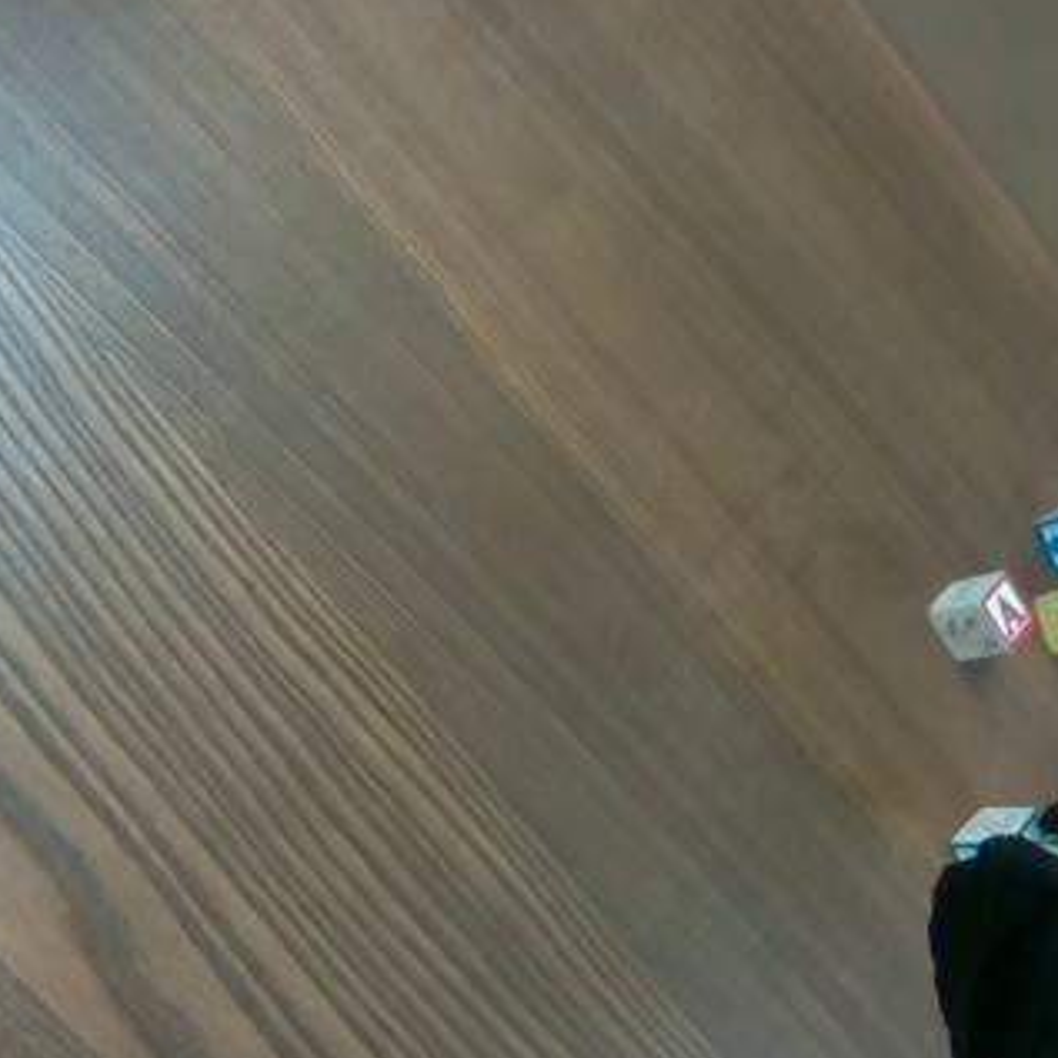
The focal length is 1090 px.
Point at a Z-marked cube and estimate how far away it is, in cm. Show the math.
Location: (982, 609)
Opposite edges: (936, 628), (1030, 605)
Span in the image = sqrt((1030 - 936)**2 + (628 - 605)**2) = 97 px
Actual span ~ 4.3 cm
Depth = focal length * actual span / span in the image = 1090 * 4.3 / 97 = 48.3 cm
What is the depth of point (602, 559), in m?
0.440
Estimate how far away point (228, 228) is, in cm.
39.9
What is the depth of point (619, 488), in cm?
45.3
